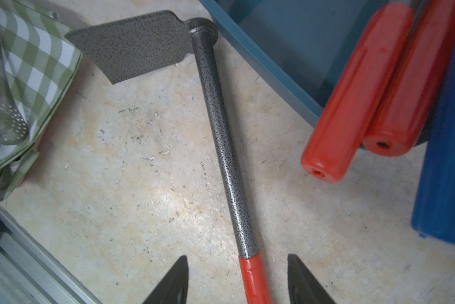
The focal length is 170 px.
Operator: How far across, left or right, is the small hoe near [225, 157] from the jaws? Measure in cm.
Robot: 1.6 centimetres left
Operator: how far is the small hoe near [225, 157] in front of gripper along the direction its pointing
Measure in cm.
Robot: 9.5 centimetres
